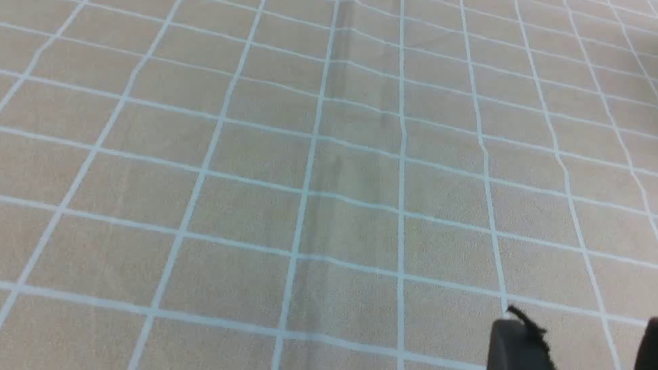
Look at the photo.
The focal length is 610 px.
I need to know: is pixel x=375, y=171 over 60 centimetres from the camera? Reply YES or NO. NO.
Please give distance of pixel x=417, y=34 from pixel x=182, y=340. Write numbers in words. Twenty-nine centimetres.
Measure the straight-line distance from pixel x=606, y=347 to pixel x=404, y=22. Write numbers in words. Twenty-seven centimetres.
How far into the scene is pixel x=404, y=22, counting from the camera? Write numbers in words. Forty-four centimetres.
